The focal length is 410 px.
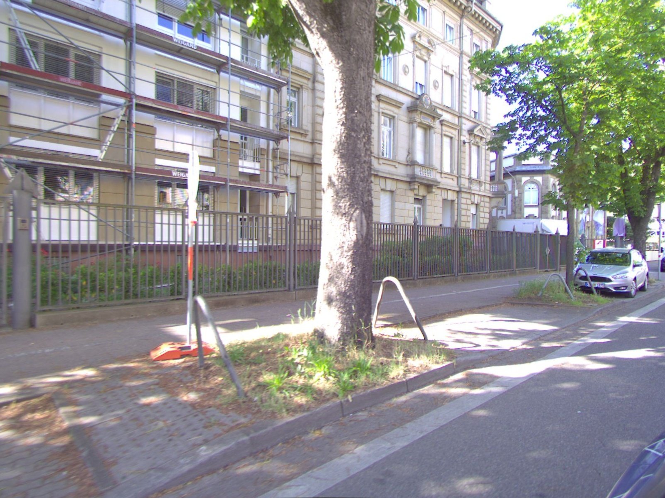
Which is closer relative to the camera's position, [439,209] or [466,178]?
[439,209]

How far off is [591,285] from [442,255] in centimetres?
528

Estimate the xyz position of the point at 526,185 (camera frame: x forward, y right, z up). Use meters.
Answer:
(37.93, 17.75, 5.62)

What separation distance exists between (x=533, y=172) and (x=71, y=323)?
39.2 m

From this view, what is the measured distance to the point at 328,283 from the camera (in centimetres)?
496

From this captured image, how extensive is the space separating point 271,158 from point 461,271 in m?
8.40

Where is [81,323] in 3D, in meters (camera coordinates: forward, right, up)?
(6.69, -4.10, -1.16)

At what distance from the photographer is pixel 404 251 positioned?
42.7 feet

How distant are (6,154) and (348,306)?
29.5 feet

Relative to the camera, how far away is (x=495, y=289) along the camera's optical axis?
12.8 metres

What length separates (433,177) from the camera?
23675 mm

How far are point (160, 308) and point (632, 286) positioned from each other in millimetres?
13384

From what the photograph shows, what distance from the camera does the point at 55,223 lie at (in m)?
11.6

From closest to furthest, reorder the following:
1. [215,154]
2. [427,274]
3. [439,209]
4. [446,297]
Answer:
1. [446,297]
2. [427,274]
3. [215,154]
4. [439,209]

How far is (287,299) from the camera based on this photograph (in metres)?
9.62

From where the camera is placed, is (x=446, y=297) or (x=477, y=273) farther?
(x=477, y=273)

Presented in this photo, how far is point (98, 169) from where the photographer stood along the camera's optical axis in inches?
462

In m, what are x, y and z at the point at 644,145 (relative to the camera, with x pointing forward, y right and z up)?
(19.75, 14.83, 4.75)

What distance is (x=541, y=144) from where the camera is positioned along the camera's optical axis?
12.3 m

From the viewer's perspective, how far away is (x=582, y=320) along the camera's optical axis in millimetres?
8840

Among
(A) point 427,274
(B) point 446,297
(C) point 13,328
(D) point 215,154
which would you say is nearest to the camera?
(C) point 13,328

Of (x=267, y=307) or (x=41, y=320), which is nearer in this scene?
(x=41, y=320)

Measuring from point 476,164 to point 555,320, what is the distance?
840 inches
